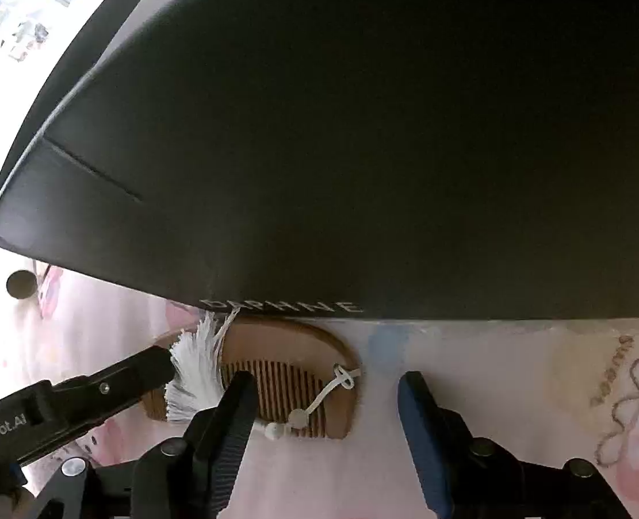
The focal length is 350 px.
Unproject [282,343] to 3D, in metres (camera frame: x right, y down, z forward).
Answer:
(-0.016, 0.035, 0.147)

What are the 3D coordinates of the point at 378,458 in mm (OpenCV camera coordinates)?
(24, 80, 127)

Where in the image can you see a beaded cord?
(325, 392)

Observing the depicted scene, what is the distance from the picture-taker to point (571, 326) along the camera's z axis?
10.5 cm

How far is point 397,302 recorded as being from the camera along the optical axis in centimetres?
11.9

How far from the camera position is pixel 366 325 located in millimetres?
142

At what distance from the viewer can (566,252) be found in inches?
2.73

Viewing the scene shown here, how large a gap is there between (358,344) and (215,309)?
6.7cm

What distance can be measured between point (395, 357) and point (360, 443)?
39 millimetres

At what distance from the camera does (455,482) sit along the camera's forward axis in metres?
0.066

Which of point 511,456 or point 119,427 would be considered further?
point 119,427

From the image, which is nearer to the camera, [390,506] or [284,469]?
[390,506]

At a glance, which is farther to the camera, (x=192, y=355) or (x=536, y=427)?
(x=192, y=355)

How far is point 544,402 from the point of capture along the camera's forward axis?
103 millimetres

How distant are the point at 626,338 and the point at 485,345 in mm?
59

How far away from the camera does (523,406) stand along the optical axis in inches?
4.19

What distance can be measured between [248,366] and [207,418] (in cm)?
5.5

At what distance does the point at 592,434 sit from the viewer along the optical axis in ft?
0.295
